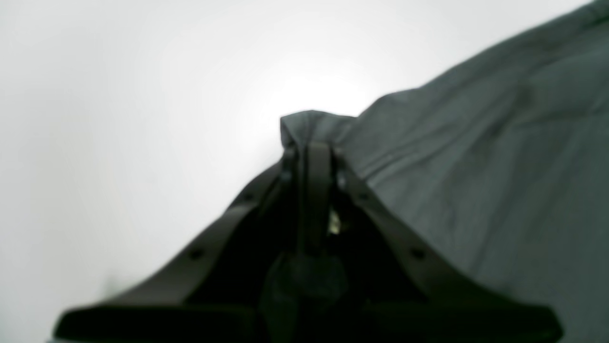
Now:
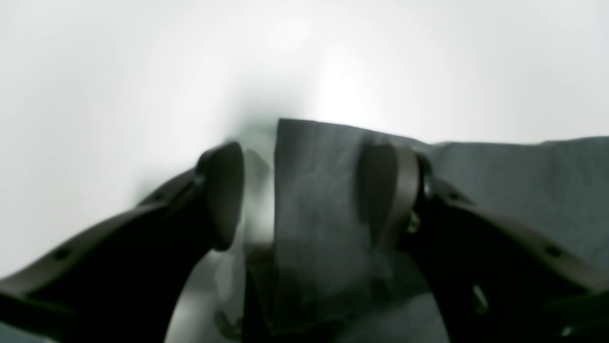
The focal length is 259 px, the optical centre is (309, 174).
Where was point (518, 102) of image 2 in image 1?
out of view
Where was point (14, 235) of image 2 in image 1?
[108, 174]
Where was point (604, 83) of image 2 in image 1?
out of view
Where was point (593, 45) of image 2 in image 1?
out of view
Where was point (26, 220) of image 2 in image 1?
[122, 160]
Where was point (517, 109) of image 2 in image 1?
out of view
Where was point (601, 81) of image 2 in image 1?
out of view
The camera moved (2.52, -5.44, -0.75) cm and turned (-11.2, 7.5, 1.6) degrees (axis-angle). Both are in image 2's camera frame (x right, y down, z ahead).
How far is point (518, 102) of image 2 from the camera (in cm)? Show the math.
In image 1: out of view, so can't triangulate
Depth by eye: about 13.8 cm
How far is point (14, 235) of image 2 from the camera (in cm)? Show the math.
In image 1: (108, 174)
Lens distortion: too large to triangulate
Depth by eye: about 13.1 cm
